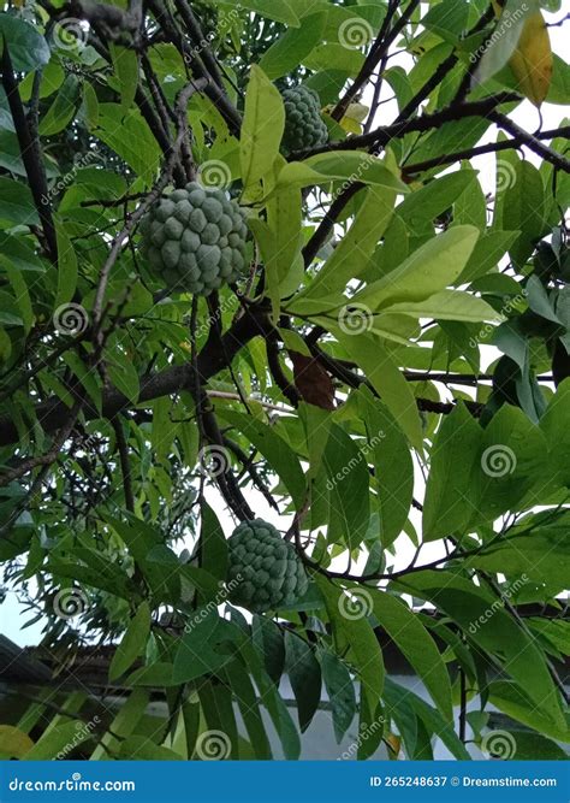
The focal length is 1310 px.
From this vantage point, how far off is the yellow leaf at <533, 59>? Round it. 88 cm
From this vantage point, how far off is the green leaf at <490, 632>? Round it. 87 cm
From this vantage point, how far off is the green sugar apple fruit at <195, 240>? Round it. 79 cm
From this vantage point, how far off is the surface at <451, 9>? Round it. 98 cm
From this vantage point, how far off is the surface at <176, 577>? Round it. 91 cm
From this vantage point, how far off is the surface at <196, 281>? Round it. 80 cm
